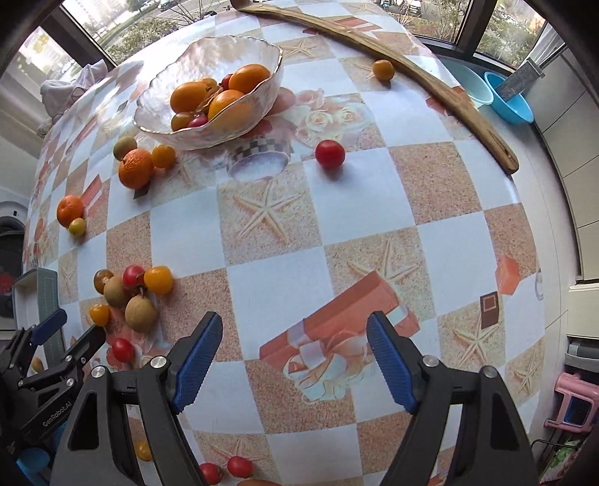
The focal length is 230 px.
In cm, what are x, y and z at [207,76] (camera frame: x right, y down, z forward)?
(-8.8, -18.3, 17.0)

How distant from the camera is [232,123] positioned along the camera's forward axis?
5.18 inches

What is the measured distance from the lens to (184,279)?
155 mm

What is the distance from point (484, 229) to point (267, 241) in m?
0.165

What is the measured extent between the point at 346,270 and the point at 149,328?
149 mm

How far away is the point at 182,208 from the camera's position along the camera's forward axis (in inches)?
6.43

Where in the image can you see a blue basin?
[509,99]

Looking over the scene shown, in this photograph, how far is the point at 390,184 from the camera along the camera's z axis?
147 mm

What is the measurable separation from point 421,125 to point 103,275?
0.300 metres

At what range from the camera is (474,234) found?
0.132 meters

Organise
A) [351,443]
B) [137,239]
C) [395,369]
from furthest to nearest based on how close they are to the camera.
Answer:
[137,239]
[351,443]
[395,369]

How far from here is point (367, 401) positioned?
0.128 meters

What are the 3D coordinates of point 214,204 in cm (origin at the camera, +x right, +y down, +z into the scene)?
(-5.8, -3.8, 16.0)

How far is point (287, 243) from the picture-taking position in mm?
149

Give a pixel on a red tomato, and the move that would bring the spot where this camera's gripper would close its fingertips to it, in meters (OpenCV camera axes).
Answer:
(330, 154), offset (0.023, -0.102, 0.010)

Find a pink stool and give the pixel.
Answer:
(573, 402)

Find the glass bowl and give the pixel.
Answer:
[210, 129]

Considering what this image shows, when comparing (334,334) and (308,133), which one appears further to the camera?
(308,133)

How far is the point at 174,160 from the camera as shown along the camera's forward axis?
17.2cm

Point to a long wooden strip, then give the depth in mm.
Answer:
(438,88), 139 mm

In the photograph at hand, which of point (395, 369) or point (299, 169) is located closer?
point (395, 369)

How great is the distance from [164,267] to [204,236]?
0.037 metres
